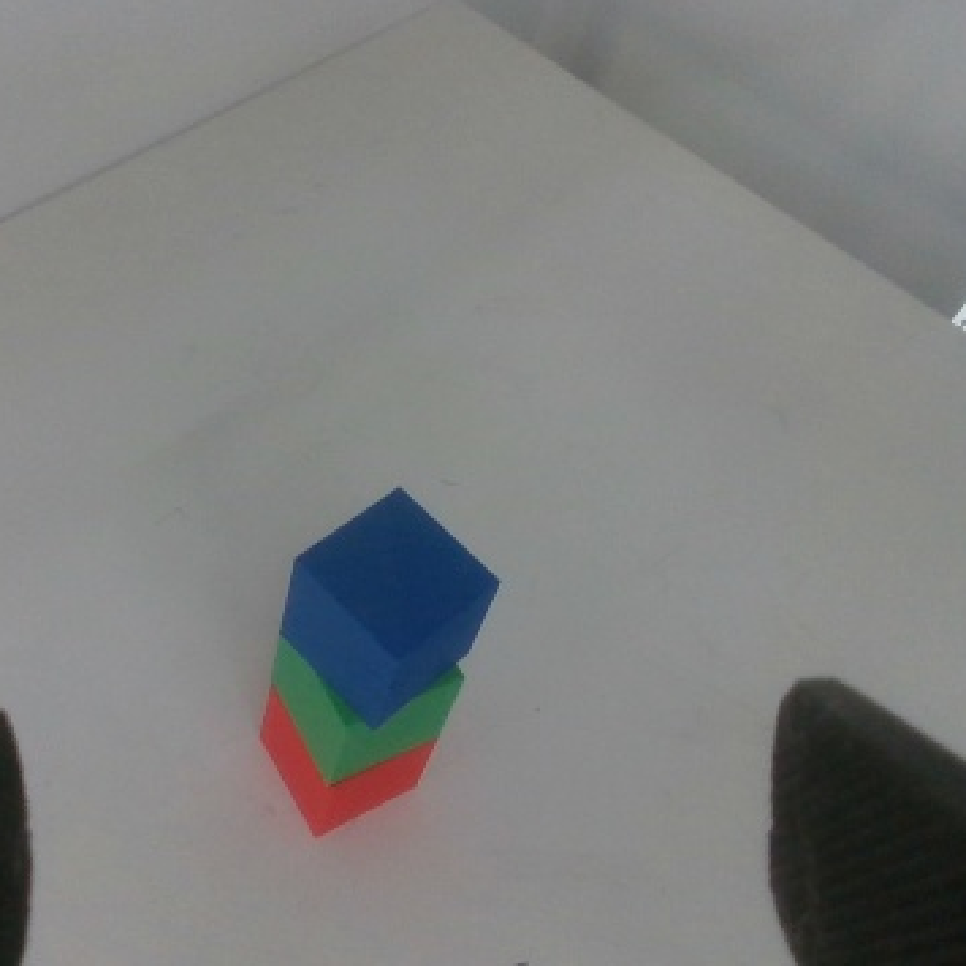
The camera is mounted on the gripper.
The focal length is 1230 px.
**From where this photo was taken, how far away is the blue cube at column 394, row 590 in m? A rough figure will do. Answer in a sentence.**
The distance from the camera to the blue cube at column 394, row 590 comes out to 0.40 m.

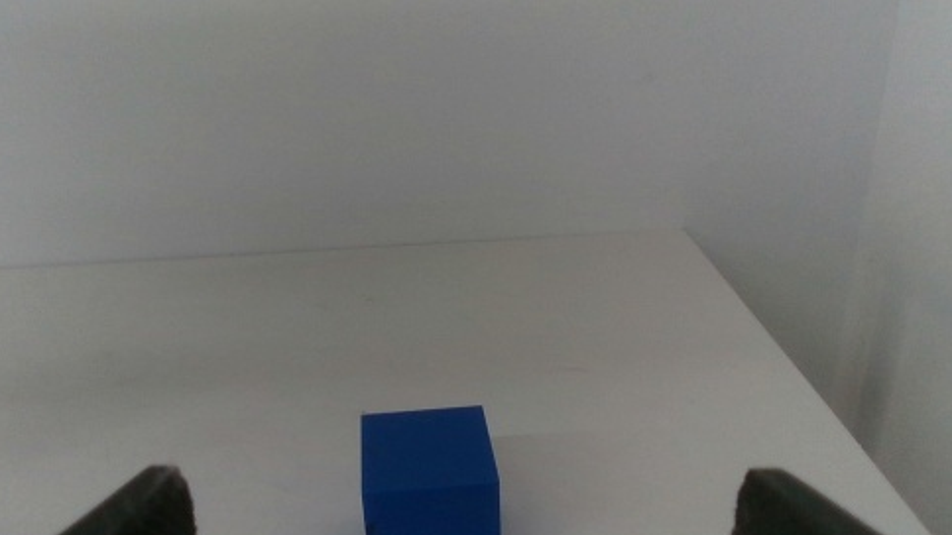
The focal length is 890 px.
**From where this photo was taken, how far away is the blue cube at column 429, row 469 in m? A rough figure will do. Answer in a sentence.**
The distance from the camera to the blue cube at column 429, row 469 comes out to 0.32 m.

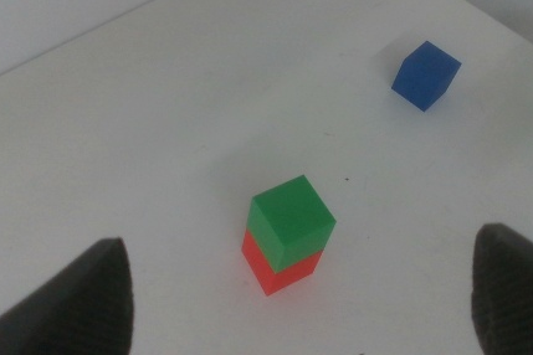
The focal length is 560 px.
**From where this photo was taken, how far away is the green cube at column 291, row 219 in m? A rough figure will do. Answer in a sentence.**
The distance from the camera to the green cube at column 291, row 219 comes out to 0.42 m.

